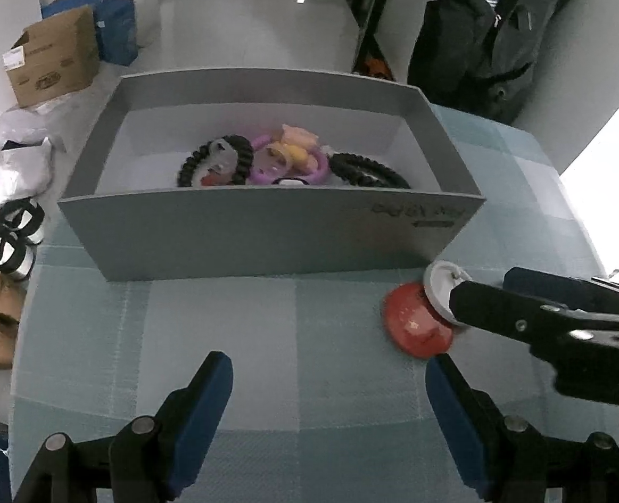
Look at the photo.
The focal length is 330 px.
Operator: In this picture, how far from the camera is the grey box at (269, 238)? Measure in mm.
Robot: Approx. 134 mm
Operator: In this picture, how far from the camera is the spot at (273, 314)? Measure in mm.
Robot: Approx. 150 mm
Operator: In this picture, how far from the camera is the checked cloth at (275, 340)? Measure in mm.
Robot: Approx. 143 mm
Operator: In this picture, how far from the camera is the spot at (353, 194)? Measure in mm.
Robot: Approx. 117 mm
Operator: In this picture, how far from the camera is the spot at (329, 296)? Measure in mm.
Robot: Approx. 160 mm
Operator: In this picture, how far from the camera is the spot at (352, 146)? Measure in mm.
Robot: Approx. 212 mm
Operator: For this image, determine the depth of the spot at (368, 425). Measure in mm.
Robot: Approx. 128 mm
